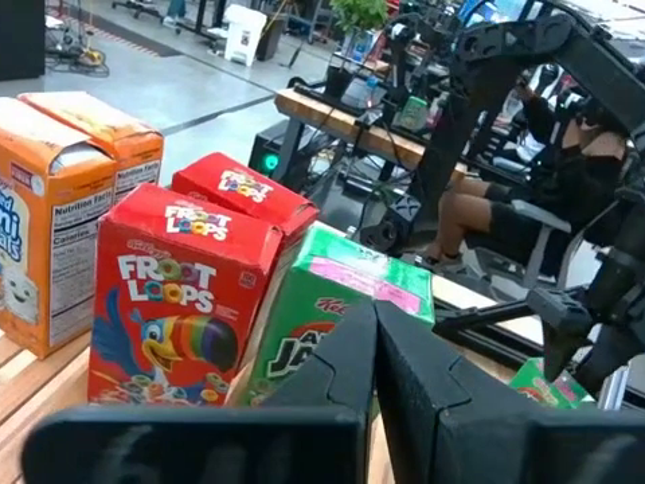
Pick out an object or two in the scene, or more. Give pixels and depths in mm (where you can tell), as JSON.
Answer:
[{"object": "green box", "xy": [331, 319]}, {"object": "red box", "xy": [179, 303], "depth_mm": 203}]

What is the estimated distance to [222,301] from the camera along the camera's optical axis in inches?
7.85

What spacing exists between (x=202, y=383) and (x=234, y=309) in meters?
0.054

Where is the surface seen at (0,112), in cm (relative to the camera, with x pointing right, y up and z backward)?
(-15.4, 6.2, -21.2)

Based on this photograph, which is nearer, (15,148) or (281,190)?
(15,148)

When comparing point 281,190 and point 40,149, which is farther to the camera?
point 281,190

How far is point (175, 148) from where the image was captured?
9.190 ft

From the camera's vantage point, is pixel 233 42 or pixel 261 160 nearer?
pixel 261 160

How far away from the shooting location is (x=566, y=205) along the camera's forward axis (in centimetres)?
176.0

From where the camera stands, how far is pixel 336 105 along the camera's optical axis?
178.7 cm

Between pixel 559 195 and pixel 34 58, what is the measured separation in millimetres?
3307

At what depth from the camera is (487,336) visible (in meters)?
0.700

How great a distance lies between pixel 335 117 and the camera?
5.475 feet

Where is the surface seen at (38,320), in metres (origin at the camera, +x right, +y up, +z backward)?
(-0.153, -0.042, -0.237)

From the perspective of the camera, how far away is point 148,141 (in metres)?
0.256

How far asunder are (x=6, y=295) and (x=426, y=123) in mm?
1699

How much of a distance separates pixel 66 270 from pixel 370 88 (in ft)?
5.822

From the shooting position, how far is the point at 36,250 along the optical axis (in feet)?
0.710
